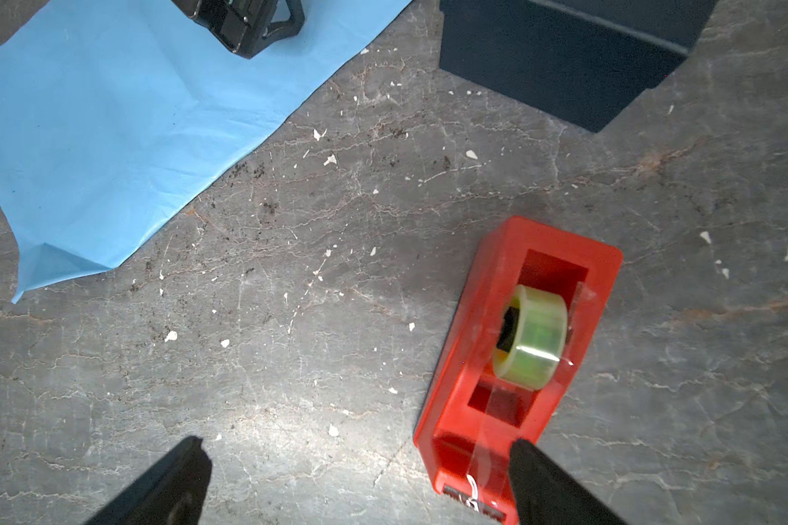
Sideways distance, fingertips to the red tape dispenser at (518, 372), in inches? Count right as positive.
3
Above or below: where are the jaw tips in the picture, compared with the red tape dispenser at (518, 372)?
below
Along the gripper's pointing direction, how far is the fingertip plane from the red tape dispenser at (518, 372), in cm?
6
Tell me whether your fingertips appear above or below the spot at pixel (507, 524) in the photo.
above
